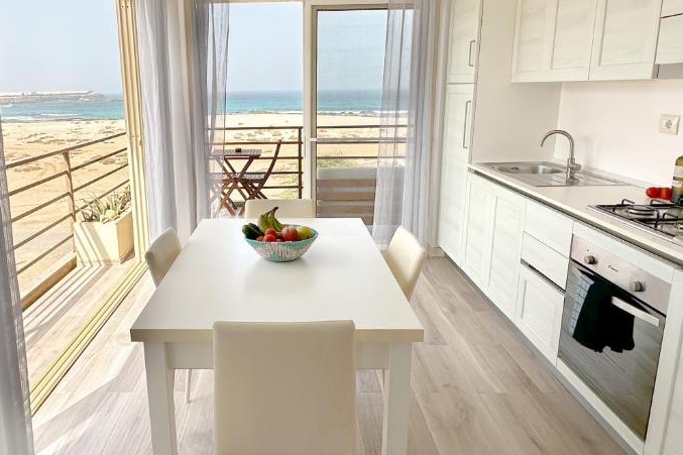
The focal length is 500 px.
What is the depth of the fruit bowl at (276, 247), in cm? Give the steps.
Edges: (246, 242), (317, 235)
Real span: about 26.5 cm
Span in pixels = sqrt((317 - 246)^2 + (242 - 235)^2) = 71 px
Distance = focal length * real span / span in pixels = 500 * 26.5 / 71 = 186.6 cm
